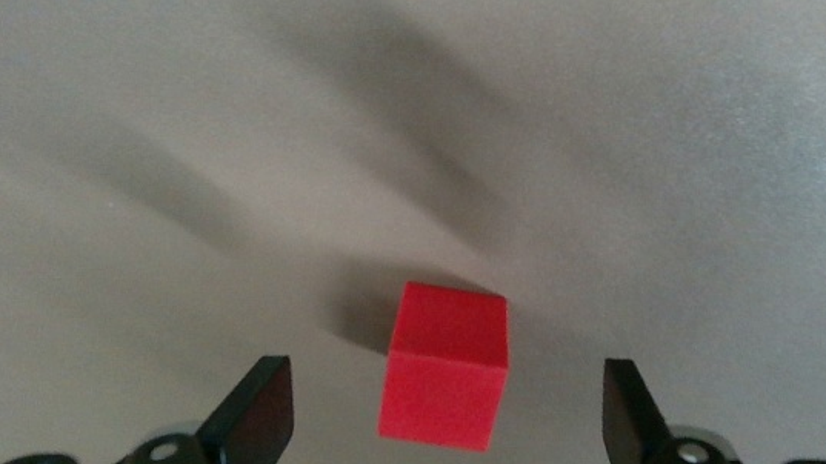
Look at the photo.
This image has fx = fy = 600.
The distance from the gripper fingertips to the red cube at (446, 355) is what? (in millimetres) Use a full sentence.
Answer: The distance separating the red cube at (446, 355) from the fingertips is 13 mm.
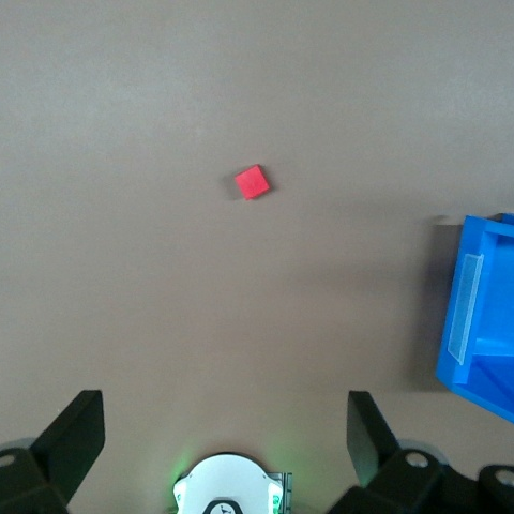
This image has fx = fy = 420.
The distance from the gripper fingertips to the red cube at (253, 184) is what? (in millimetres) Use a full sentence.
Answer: The distance separating the red cube at (253, 184) from the fingertips is 415 mm.
